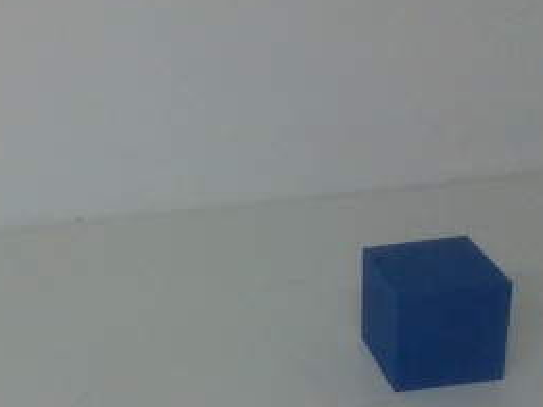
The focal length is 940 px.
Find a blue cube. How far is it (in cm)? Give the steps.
Position in the image: (437, 286)
Edge pixels: (427, 240), (445, 385)
Apparent size = √((445 − 427)² + (385 − 240)²) = 146 px
Real size ≈ 7.1 cm
Distance = focal length × real size ÷ apparent size = 940 × 7.1 ÷ 146 = 45.7 cm
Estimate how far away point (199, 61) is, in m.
0.602
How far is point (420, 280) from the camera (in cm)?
42.6
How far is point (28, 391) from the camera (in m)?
0.475
